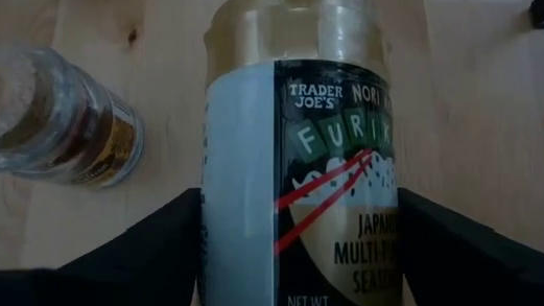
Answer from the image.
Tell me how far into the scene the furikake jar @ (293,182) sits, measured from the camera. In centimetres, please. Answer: 7.6
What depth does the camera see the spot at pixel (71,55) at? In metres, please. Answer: 0.156
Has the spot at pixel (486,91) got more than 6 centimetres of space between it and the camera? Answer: Yes
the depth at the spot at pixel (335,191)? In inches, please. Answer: 3.0
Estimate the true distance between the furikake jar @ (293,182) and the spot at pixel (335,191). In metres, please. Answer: 0.010
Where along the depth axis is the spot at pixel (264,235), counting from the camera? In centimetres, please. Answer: 7.6
